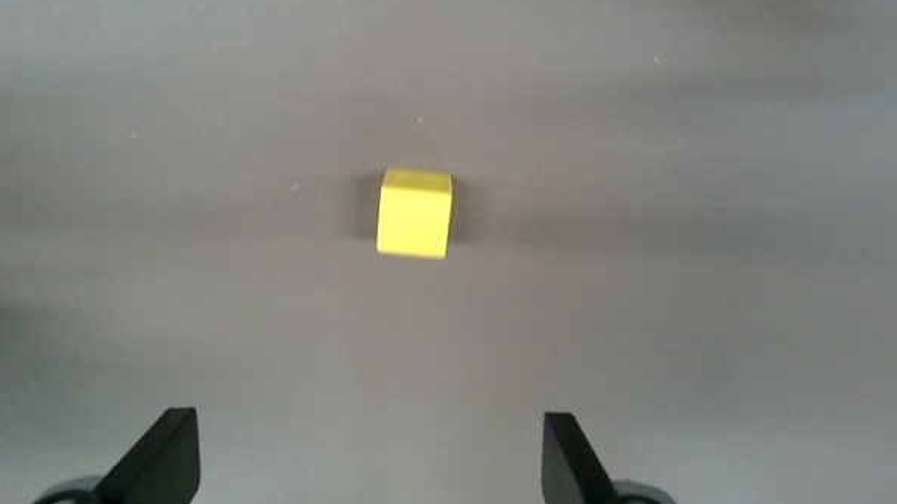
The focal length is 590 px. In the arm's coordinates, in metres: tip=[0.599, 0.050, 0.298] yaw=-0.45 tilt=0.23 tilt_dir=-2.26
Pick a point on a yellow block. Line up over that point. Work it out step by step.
Yellow block: pixel (415, 213)
Where the gripper would land: (418, 159)
Error right in the picture ≈ -0.001 m
Error up in the picture ≈ -0.027 m
Picture right, in the arm's axes = (cos(yaw), sin(yaw)) = (cos(-0.45), sin(-0.45)) = (0.900, -0.435)
Picture up, in the arm's axes = (-sin(yaw), cos(yaw)) = (0.435, 0.900)
Move = error right × picture right + error up × picture up = -0.001 × (0.900, -0.435) + (-0.027) × (0.435, 0.900) = (-0.013, -0.024) m
Target = tip + move = (0.599, 0.050) + (-0.013, -0.024) = (0.586, 0.026) m
Length of the move = √((-0.013)² + (-0.024)²) = 0.027 m
Lined up already (within 0.02 m)? 0.027 ≥ 0.02, so no
